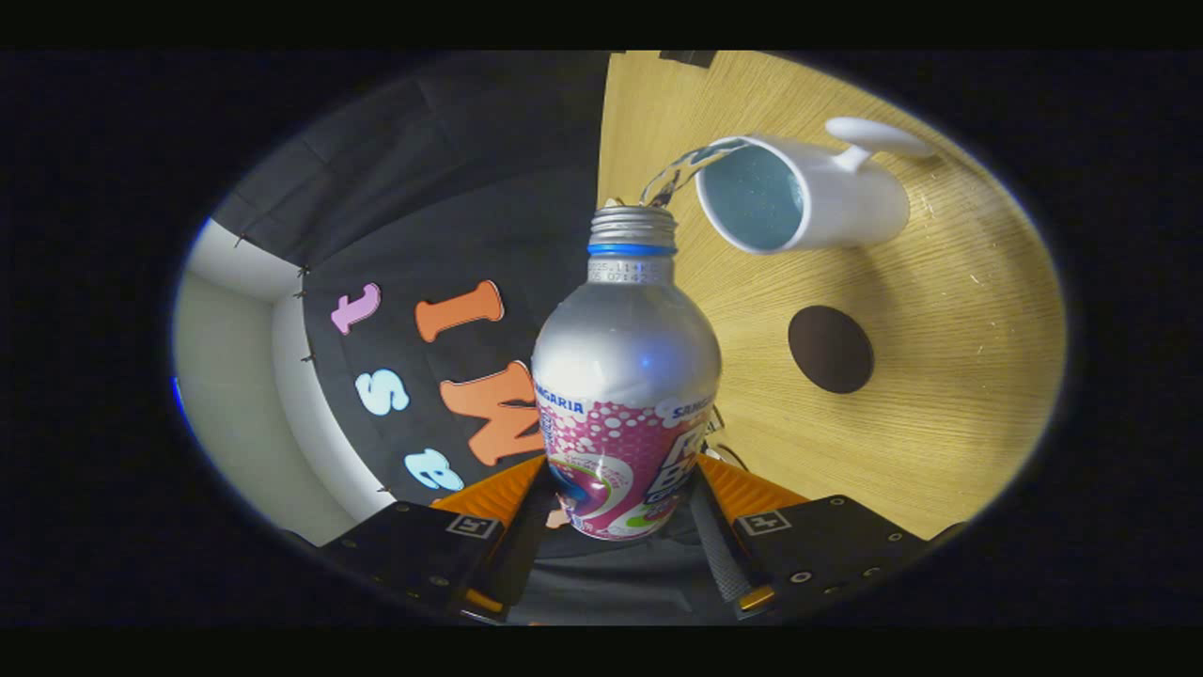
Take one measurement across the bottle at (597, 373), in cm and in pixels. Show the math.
Physical span ≈ 6.0 cm
Opposite edges: (532, 373), (720, 373)
Span in the image = 720 - 532 = 188 px
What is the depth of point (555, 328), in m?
0.092
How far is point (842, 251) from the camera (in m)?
0.129
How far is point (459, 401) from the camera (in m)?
0.687
